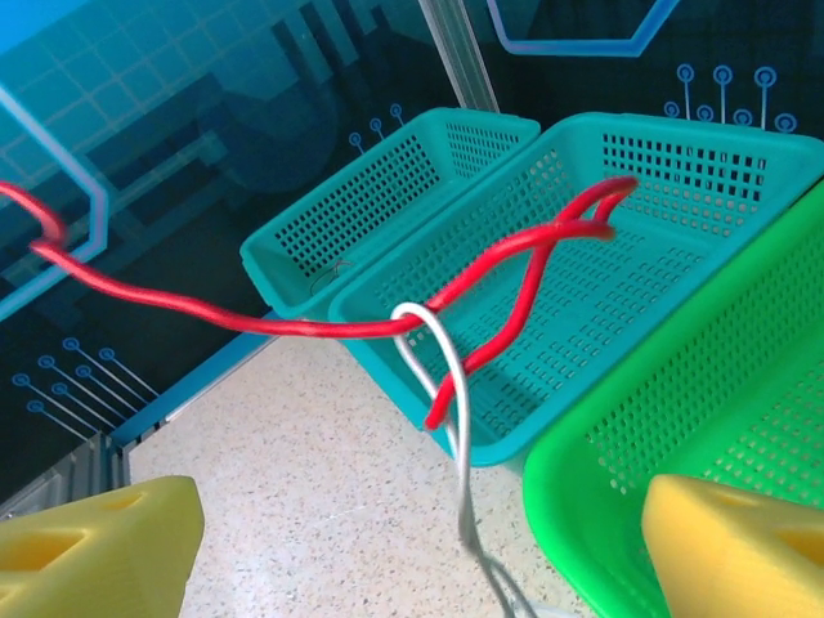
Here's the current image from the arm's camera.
The distance separating the green basket at 716,399 from the fingertips is 33 centimetres.
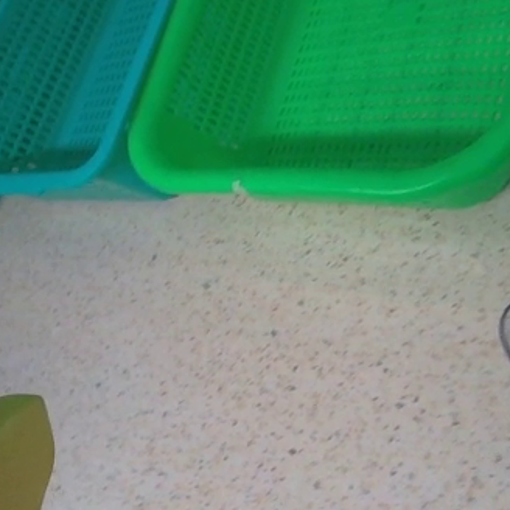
The distance separating the green basket at 359,41 from the fingertips is 40 centimetres.
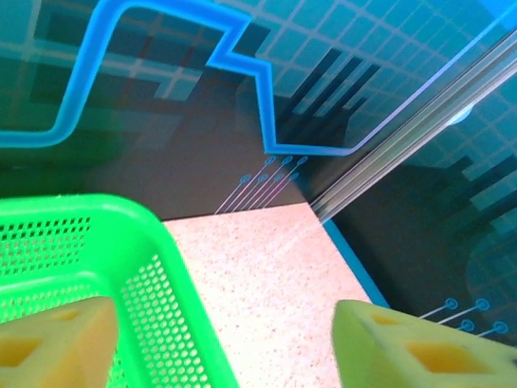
The distance separating the green basket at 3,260 from the fingertips is 30 centimetres.
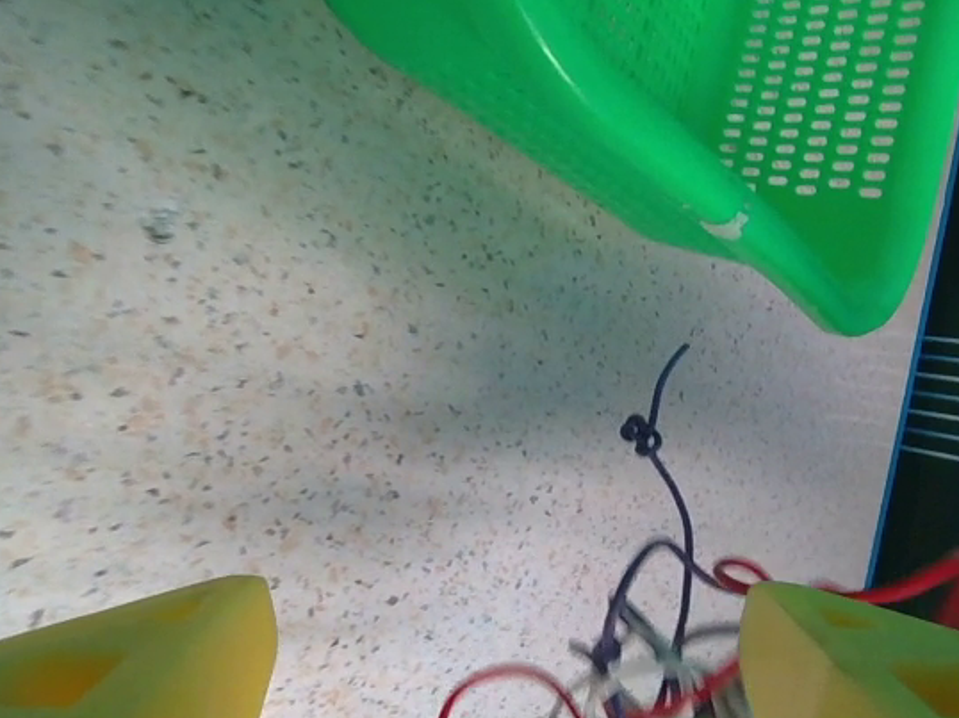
The distance separating the small knot at 637,432 from the fingertips is 24 centimetres.
